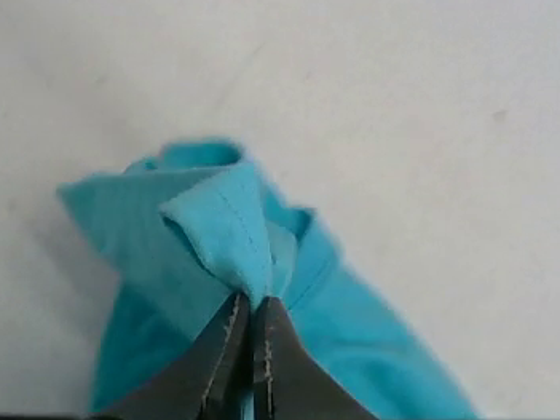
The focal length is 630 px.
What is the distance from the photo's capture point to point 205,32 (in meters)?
0.352

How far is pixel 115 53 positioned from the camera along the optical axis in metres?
0.333

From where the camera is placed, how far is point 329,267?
34.3 centimetres

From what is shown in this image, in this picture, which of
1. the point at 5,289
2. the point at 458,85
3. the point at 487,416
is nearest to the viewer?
the point at 5,289

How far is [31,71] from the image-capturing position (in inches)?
12.46

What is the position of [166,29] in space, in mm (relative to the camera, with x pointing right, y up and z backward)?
(-62, 98, -345)

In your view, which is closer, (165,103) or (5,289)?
(5,289)

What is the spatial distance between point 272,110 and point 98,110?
3.74 inches

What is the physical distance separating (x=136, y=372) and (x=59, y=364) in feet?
0.121

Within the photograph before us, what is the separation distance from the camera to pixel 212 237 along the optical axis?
160 mm

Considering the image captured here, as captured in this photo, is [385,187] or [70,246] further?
[385,187]

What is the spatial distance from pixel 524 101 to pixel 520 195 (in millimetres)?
65

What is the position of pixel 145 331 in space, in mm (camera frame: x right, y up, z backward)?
(-64, -58, -297)

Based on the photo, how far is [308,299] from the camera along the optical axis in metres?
0.332

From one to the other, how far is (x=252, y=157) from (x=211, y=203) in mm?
184

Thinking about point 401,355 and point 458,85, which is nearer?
point 401,355

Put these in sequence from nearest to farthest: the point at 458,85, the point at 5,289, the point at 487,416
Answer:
the point at 5,289, the point at 487,416, the point at 458,85

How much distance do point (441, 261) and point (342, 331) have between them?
8.1 centimetres

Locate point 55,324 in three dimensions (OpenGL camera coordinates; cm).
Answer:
(-10.8, -5.5, -29.6)

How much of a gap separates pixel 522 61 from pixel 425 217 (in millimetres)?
138

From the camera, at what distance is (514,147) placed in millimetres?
409

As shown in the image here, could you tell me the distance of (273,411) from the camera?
0.268 ft

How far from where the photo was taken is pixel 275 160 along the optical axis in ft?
1.152
